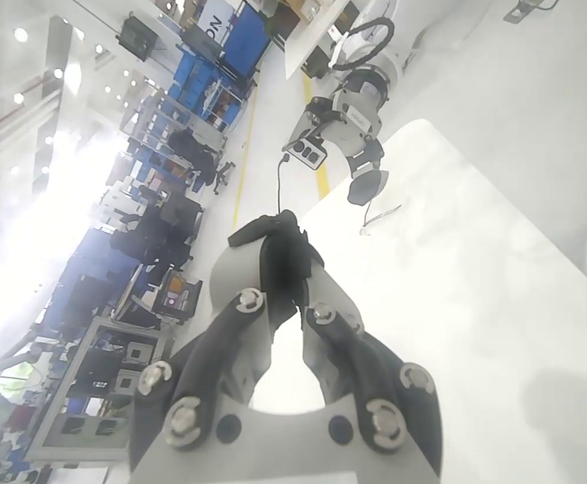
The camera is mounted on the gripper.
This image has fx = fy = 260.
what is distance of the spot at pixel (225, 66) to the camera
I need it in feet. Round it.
The spot at pixel (225, 66) sits about 22 feet away.
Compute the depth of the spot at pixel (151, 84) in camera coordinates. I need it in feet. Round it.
Looks like 21 feet.
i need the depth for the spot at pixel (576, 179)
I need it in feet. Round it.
Somewhere near 3 feet.
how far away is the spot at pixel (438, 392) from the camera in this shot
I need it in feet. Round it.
It's roughly 1 foot from the lens.
